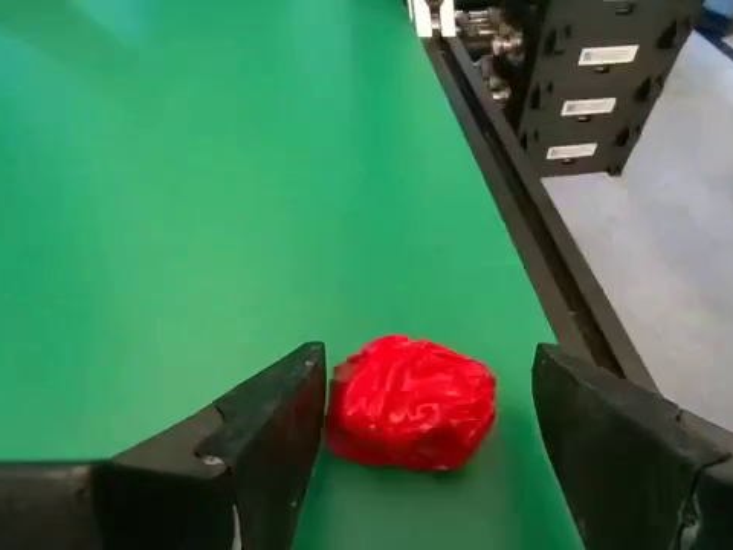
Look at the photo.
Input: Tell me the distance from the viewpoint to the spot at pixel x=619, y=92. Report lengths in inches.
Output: Approximately 14.7 inches
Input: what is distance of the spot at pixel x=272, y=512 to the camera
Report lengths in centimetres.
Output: Approximately 7.4 centimetres
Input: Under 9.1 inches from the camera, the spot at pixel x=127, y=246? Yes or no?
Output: Yes
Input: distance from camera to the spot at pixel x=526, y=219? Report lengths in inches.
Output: Approximately 6.1 inches
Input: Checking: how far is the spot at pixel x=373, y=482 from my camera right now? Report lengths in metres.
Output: Approximately 0.102 metres
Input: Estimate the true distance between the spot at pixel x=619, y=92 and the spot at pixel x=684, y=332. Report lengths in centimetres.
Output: Approximately 78.2 centimetres
